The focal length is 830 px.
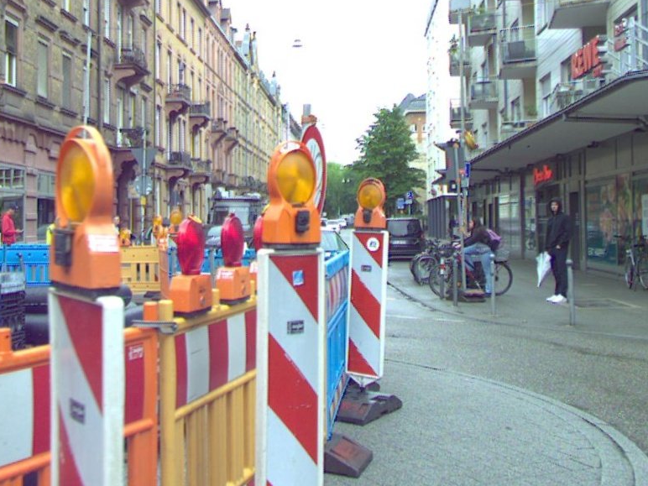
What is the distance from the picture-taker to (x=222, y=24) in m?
67.1

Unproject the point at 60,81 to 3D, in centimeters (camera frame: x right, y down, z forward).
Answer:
(-921, -546, 2794)

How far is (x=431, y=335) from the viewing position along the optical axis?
11.4 meters

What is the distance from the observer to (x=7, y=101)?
23123 millimetres

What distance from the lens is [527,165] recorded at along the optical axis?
111ft

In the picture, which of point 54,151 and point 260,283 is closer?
point 260,283

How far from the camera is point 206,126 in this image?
2243 inches

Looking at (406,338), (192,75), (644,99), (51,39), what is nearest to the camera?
(406,338)

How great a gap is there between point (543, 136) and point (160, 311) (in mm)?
13492

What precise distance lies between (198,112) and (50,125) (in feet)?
80.0

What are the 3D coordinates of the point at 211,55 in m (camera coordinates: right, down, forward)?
(-8.17, -13.16, 60.05)

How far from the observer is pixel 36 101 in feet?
84.0

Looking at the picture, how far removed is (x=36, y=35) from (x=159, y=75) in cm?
1790

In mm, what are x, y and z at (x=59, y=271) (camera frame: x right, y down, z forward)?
(-5662, 633, 17226)

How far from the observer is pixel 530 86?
3102 centimetres

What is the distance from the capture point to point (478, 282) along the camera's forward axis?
724 inches

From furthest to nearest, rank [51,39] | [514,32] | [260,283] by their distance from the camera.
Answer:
[514,32], [51,39], [260,283]

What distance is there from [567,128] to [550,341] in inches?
452

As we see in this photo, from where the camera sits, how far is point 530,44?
1220 inches

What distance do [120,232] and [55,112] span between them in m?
9.38

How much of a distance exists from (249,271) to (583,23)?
642 inches

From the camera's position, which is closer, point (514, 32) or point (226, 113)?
point (514, 32)

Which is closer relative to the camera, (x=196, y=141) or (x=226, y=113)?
(x=196, y=141)
